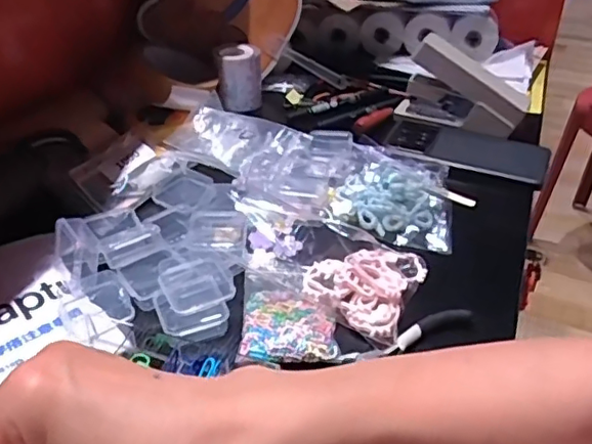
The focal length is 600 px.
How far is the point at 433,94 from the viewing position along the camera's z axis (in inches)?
24.83

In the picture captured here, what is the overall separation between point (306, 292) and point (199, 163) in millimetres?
195

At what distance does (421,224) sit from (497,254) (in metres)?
0.080

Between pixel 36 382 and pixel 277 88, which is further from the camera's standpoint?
pixel 277 88

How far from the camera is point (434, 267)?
54.4 cm

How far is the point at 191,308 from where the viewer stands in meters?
0.404

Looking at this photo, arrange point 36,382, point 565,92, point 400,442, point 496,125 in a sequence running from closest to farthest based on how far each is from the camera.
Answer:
point 36,382
point 400,442
point 496,125
point 565,92

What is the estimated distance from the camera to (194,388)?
0.263 meters

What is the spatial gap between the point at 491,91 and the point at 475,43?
5.89 inches

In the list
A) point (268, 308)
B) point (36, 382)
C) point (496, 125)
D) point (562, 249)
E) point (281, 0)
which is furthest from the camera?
point (562, 249)

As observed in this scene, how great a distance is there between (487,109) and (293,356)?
1.169 feet

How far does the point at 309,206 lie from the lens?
51.5 centimetres

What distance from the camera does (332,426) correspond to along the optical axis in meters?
0.256

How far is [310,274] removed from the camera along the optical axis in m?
0.433

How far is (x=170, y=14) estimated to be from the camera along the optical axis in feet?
2.241

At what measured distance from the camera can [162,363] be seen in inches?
15.48

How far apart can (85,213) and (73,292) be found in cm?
9.0

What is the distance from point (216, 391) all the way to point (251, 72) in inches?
18.40

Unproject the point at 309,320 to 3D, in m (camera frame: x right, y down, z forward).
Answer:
(0.009, 0.067, 0.408)

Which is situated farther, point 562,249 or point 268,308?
point 562,249

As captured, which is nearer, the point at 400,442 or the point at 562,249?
the point at 400,442

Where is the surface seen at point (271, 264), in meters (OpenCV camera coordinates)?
(-0.019, 0.033, 0.467)

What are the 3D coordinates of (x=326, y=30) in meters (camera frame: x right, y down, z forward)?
(0.038, -0.245, 0.762)
